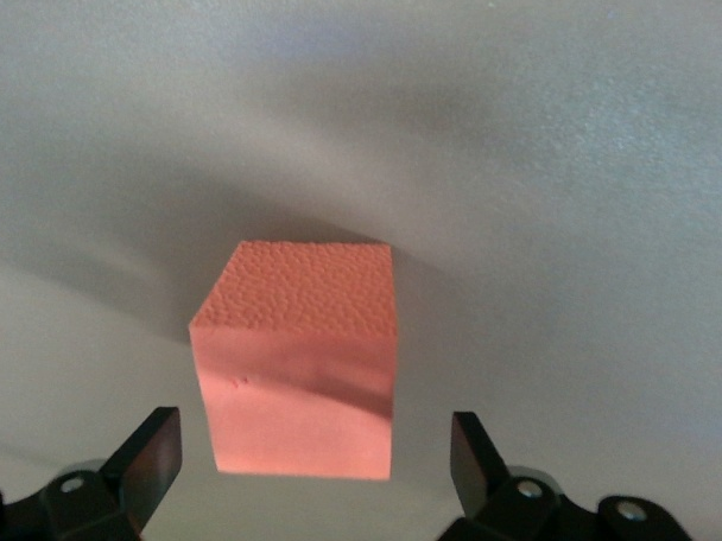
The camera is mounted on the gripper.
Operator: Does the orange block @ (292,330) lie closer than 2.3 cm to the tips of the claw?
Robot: Nope
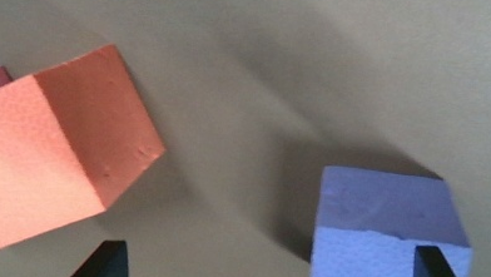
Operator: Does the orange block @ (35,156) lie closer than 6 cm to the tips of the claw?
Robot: Nope
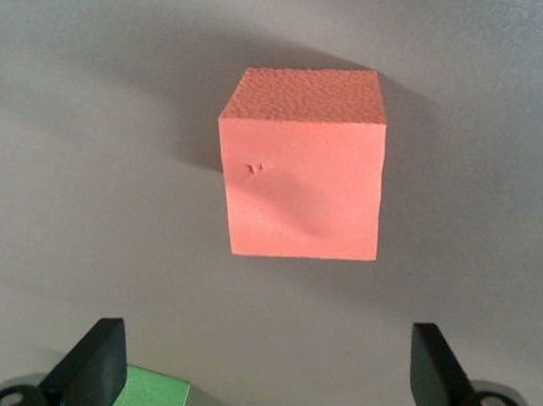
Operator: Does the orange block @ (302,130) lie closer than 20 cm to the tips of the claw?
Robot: Yep
